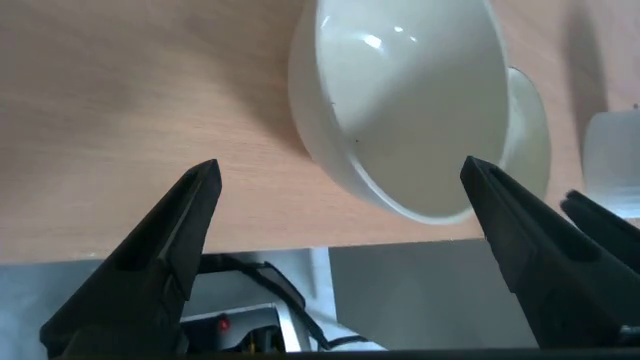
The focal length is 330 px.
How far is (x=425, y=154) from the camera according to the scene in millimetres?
196

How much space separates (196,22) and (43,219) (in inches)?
4.15

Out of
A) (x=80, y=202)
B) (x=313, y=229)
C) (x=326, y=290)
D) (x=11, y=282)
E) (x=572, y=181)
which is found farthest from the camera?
(x=326, y=290)

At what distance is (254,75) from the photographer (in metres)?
0.168

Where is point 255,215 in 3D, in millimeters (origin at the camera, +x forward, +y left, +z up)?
(165, 32, -16)

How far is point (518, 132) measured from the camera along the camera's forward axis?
0.334 metres

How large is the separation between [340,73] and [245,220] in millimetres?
104

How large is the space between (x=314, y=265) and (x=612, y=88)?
2.885 feet

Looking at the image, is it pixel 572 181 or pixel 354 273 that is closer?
pixel 572 181

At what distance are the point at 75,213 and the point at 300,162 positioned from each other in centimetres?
10.5

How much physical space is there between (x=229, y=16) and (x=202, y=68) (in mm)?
32

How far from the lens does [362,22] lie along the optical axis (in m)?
0.192

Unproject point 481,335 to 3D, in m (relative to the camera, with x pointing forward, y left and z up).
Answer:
(0.586, -0.297, -0.278)

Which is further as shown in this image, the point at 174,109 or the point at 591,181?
the point at 591,181

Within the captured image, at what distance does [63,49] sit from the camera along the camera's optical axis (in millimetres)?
123

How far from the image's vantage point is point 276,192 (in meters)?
0.172

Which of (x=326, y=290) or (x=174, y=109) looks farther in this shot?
(x=326, y=290)

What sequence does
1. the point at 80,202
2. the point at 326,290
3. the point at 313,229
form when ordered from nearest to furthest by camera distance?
the point at 80,202 → the point at 313,229 → the point at 326,290

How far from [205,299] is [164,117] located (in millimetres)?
712

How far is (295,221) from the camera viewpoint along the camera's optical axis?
0.179 m

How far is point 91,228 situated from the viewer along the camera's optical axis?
125mm

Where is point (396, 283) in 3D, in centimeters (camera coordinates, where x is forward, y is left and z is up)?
(75.6, -18.1, -23.4)

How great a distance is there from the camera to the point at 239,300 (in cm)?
80.3
